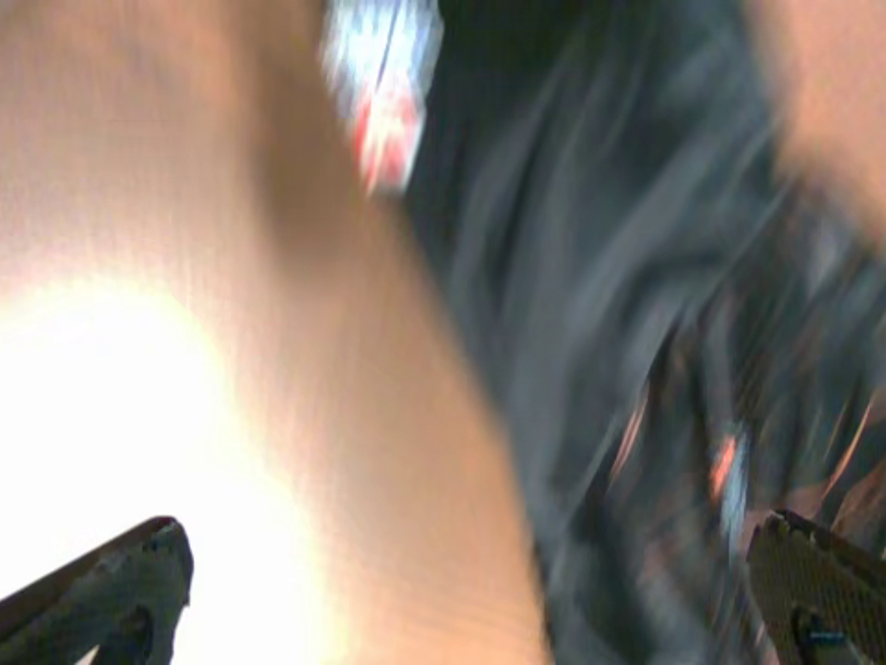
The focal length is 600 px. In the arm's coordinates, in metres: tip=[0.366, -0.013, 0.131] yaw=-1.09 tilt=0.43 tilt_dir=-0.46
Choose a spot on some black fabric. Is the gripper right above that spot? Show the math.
Black fabric: pixel (728, 379)
Where the gripper would land: (339, 349)
Offset right in the picture ≈ 0.183 m
Offset up in the picture ≈ -0.027 m
Picture right, in the arm's axes = (cos(yaw), sin(yaw)) = (cos(-1.09), sin(-1.09)) = (0.462, -0.887)
Picture up, in the arm's axes = (-sin(yaw), cos(yaw)) = (0.887, 0.462)
Move = offset right × picture right + offset up × picture up = 0.183 × (0.462, -0.887) + (-0.027) × (0.887, 0.462) = (0.061, -0.175) m
Goal = tip + move = (0.366, -0.013) + (0.061, -0.175) = (0.427, -0.188) m
Distance to move = √(0.061² + (-0.175)²) = 0.185 m
Lined up (within 0.02 m)? 0.185 ≥ 0.02, so no
